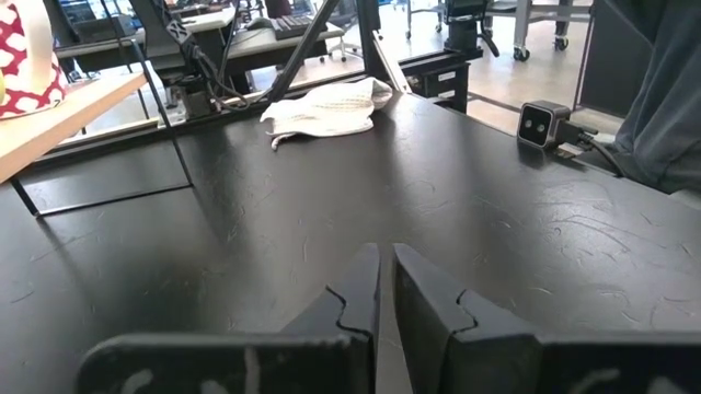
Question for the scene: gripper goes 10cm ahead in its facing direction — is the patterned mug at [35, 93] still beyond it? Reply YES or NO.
YES

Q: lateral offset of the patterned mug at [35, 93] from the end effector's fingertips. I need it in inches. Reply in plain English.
Taken left-right from the claw, the patterned mug at [35, 93] is located 10.5in left.

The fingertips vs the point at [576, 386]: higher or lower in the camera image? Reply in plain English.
In the camera image, the fingertips appear higher than the point at [576, 386].

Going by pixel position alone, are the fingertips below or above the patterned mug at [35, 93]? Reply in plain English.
The fingertips appear below the patterned mug at [35, 93] in the picture.

